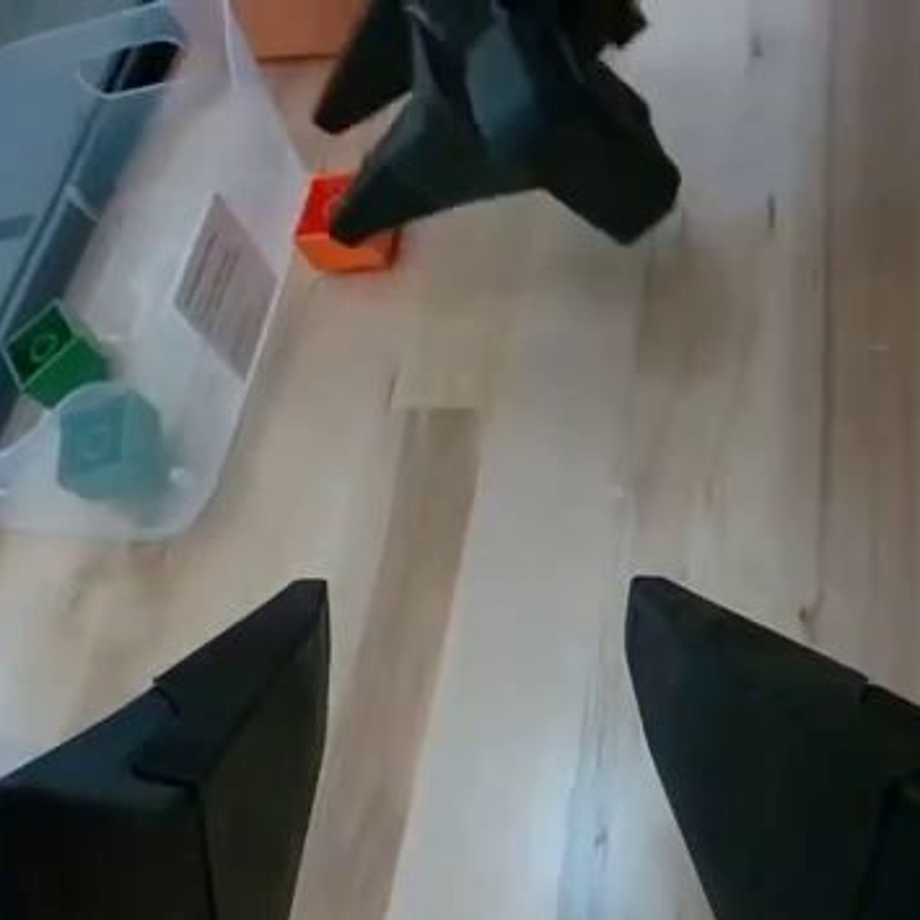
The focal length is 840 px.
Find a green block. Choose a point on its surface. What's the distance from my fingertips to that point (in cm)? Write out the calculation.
Where the fingertips would meet: pixel (476, 623), depth ~ 11.0 cm
Green block: pixel (55, 358), depth ~ 33.6 cm
Forward = object depth - fingertip depth = 33.6 - 11.0 = 22.6 cm
Right of the fingertips ~ -14.8 cm
Down from the fingertips ~ -6.6 cm
Total distance = sqrt(forward**2 + right**2 + down**2) = sqrt(22.6**2 + (-14.8)**2 + (-6.6)**2) = 27.8 cm
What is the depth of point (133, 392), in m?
0.279
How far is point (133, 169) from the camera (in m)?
0.422
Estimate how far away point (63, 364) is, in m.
0.338
